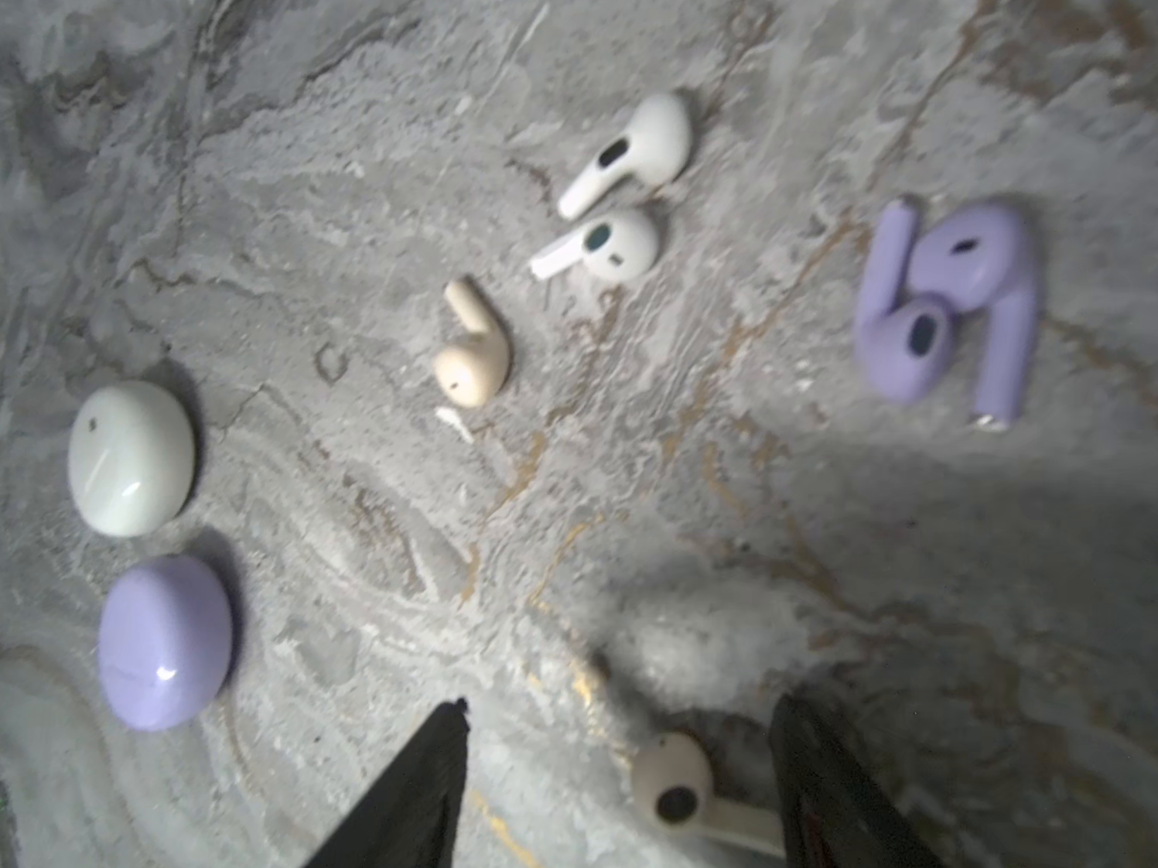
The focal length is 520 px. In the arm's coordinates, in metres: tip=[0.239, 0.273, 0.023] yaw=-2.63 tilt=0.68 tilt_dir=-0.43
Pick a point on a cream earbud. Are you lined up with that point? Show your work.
Cream earbud: pixel (674, 798)
Going straight down, the gripper lands at: (648, 695)
Error right in the image ≈ 0.010 m
Error up in the image ≈ -0.010 m
Image right, in the arm's axes = (cos(yaw), sin(yaw)) = (cos(-2.63), sin(-2.63)) = (-0.872, -0.490)
Image up, in the arm's axes = (-sin(yaw), cos(yaw)) = (0.490, -0.872)
Move = error right · image right + error up · image up = 0.010 · (-0.872, -0.490) + (-0.010) · (0.490, -0.872) = (-0.014, 0.004) m
Goal = tip + move = (0.239, 0.273) + (-0.014, 0.004) = (0.225, 0.277) m
Distance to move = √((-0.014)² + 0.004²) = 0.015 m
Lined up (within 0.02 m)? 0.015 < 0.02, so yes
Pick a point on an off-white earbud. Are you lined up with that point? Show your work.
Off-white earbud: pixel (649, 150)
Going straight down, the gripper lands at: (648, 695)
Error right in the image ≈ 0.007 m
Error up in the image ≈ 0.103 m
Image right, in the arm's axes = (cos(yaw), sin(yaw)) = (cos(-2.63), sin(-2.63)) = (-0.872, -0.490)
Image up, in the arm's axes = (-sin(yaw), cos(yaw)) = (0.490, -0.872)
Move = error right · image right + error up · image up = 0.007 · (-0.872, -0.490) + 0.103 · (0.490, -0.872) = (0.044, -0.093) m
Goal = tip + move = (0.239, 0.273) + (0.044, -0.093) = (0.283, 0.180) m
Distance to move = √(0.044² + (-0.093)²) = 0.103 m
Lined up (within 0.02 m)? 0.103 ≥ 0.02, so no
